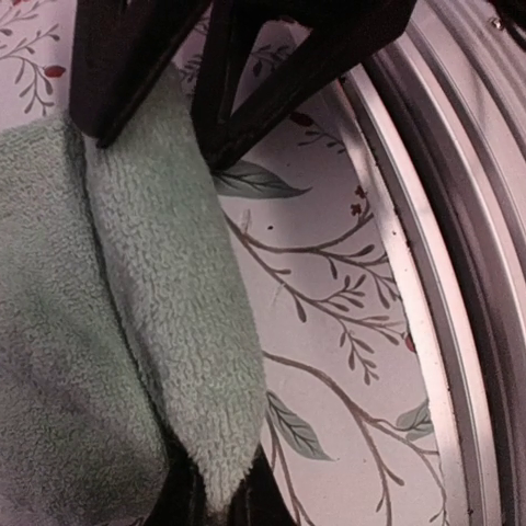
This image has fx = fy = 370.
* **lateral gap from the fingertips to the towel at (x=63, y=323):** 4.5 cm to the left
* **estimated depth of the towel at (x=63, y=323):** 10.0 cm
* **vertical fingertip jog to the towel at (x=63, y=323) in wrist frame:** 2.7 cm up
